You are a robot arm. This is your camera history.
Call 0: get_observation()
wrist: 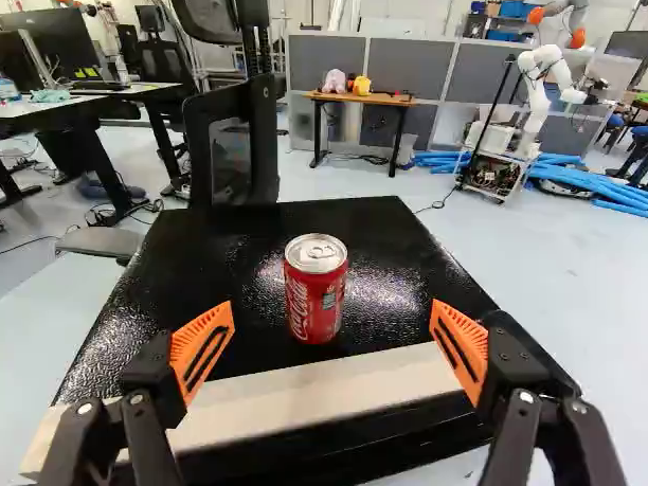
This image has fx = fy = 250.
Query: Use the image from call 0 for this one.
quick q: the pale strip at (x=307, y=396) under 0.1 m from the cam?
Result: No.
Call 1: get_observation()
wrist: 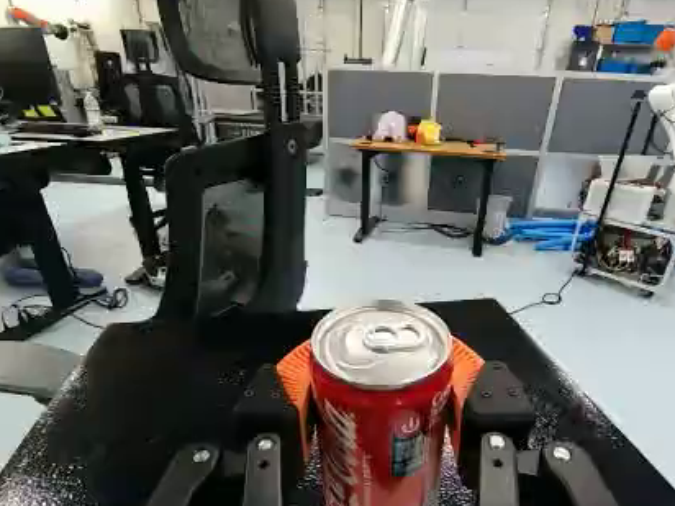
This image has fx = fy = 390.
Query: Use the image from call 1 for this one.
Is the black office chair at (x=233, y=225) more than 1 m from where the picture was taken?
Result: No.
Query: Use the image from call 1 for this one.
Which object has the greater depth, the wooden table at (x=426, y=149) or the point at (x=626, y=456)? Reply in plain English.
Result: The wooden table at (x=426, y=149) is further.
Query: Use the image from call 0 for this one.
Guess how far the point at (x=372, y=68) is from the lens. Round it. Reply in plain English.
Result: Looks like 2.7 m.
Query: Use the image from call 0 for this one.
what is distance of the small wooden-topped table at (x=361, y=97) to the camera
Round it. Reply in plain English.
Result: I'd say 2.4 m.
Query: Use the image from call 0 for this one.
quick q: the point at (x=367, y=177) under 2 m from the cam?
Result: No.
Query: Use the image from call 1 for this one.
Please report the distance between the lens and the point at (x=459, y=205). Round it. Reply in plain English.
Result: 3.2 m, roughly.
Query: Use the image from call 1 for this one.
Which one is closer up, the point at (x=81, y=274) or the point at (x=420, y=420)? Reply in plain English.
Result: Closer: the point at (x=420, y=420)
